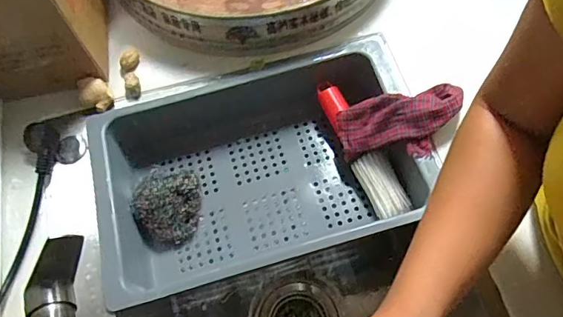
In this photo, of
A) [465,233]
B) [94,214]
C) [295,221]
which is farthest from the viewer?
[295,221]

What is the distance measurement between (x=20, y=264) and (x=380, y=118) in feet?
1.45

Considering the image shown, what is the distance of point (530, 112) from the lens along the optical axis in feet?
1.10

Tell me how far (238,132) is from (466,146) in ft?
1.21

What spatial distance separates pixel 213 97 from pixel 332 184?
194 mm

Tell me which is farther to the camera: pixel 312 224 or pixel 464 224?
pixel 312 224

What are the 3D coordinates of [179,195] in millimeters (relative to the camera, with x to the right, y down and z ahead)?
(-128, 47, 589)

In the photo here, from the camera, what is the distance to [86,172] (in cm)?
57.2

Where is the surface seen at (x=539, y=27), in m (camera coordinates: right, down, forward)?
(0.173, -0.088, 0.311)

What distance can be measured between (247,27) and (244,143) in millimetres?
162

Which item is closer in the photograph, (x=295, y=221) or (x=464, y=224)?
(x=464, y=224)

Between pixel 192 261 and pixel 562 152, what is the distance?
1.453 ft

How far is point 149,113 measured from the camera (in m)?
0.60

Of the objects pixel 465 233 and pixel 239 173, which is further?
pixel 239 173

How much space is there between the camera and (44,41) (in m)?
0.54

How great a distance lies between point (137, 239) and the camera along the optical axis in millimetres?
595

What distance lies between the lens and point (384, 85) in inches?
23.14

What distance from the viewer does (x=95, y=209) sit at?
0.55 m

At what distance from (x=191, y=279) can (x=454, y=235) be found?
10.98 inches

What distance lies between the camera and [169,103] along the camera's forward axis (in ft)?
1.98

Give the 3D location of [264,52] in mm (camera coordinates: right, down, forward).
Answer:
(-23, -140, 618)

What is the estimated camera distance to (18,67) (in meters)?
0.57

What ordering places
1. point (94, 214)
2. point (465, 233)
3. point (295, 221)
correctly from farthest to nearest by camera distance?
point (295, 221)
point (94, 214)
point (465, 233)
